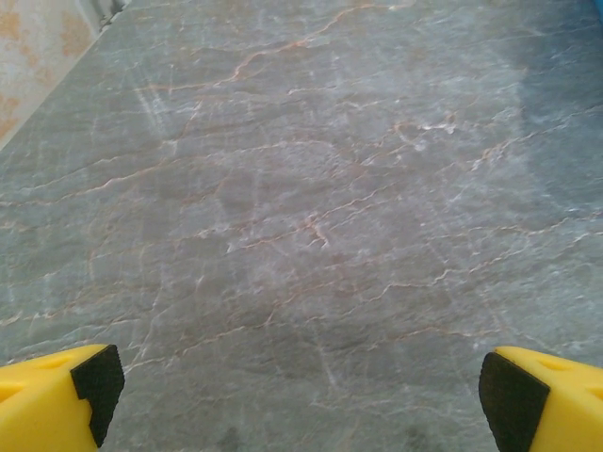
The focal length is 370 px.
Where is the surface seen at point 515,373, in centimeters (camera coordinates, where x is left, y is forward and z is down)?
(-4.8, 8.0, 3.2)

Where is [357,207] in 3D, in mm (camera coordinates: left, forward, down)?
(-32, 197, -10)

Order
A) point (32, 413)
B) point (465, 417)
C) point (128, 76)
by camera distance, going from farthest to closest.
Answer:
1. point (128, 76)
2. point (465, 417)
3. point (32, 413)

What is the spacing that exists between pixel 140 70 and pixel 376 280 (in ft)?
0.85

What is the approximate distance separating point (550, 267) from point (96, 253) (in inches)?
8.77

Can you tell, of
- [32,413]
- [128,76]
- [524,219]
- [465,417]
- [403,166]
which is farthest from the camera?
[128,76]

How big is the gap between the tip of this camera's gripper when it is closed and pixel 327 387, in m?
0.06

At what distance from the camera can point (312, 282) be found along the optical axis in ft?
0.57

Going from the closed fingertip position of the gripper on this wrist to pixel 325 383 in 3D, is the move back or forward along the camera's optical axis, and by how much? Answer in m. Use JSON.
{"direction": "forward", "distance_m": 0.053}

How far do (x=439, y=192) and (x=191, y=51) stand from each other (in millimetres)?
240

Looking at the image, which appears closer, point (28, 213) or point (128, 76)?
point (28, 213)

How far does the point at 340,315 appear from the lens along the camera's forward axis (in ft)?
0.53

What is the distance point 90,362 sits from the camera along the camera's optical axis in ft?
0.27

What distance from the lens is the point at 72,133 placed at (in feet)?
0.85

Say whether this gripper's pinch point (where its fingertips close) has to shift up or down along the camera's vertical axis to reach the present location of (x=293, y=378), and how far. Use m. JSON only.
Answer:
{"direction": "down", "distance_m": 0.026}

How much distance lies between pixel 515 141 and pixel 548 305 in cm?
10.5

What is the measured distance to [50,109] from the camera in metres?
0.28

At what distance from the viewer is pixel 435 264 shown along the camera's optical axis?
17.3 cm

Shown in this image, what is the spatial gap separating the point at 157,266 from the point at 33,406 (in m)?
0.12

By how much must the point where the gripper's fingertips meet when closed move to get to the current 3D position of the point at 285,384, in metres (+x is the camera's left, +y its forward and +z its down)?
(0.006, 0.054, 0.028)

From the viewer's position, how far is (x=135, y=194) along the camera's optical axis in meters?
0.22

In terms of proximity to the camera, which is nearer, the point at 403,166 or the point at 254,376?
the point at 254,376

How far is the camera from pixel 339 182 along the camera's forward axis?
0.685ft

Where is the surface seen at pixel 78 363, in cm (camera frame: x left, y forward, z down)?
(4.6, 7.8, 2.9)

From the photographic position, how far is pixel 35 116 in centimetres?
27.7

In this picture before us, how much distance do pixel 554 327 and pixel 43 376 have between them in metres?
0.17

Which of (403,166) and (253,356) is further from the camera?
(403,166)
